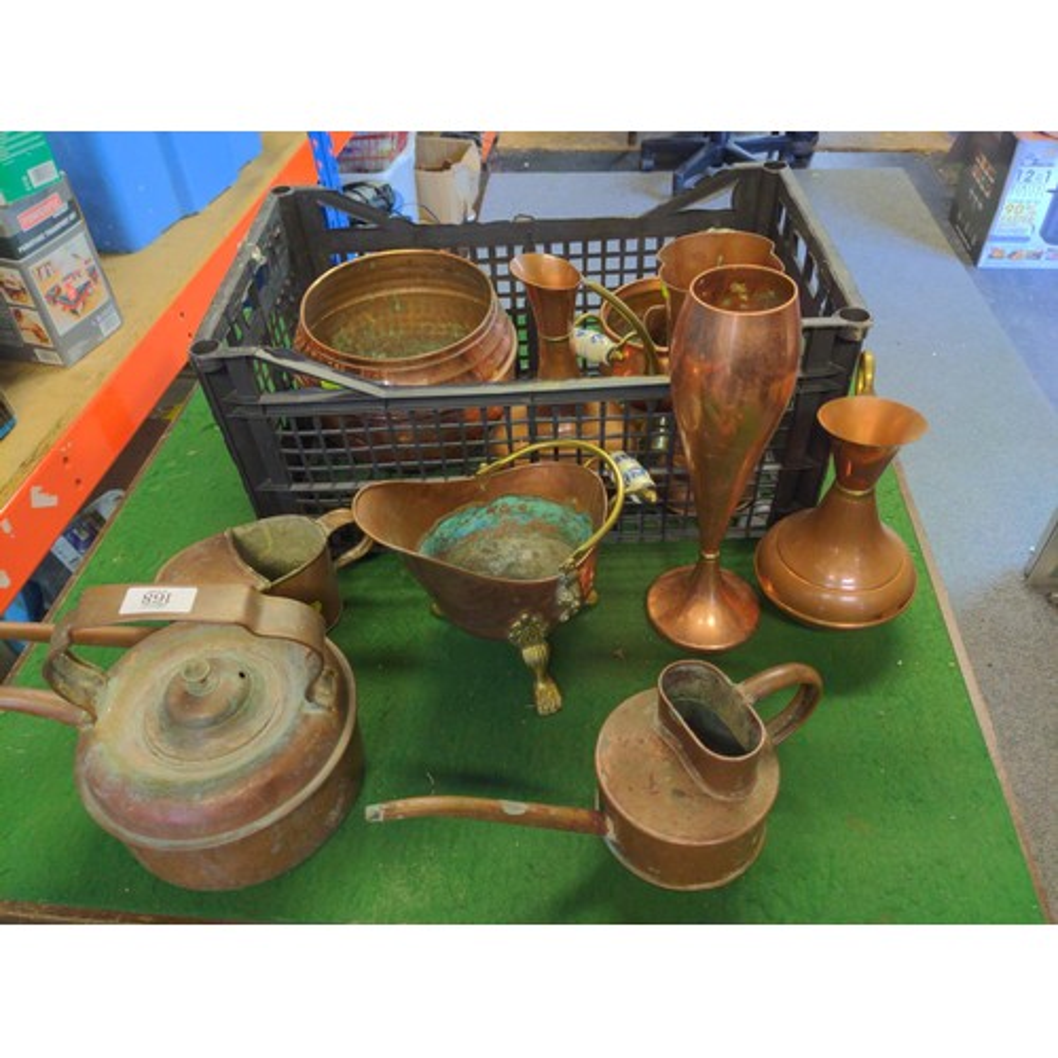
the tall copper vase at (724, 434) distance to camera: 76.2 centimetres.
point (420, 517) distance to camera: 88.1 centimetres.
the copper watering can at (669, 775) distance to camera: 74.3 centimetres.
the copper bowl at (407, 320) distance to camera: 112.4 centimetres.
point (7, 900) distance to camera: 79.2 centimetres.
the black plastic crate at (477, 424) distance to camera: 92.5 centimetres.
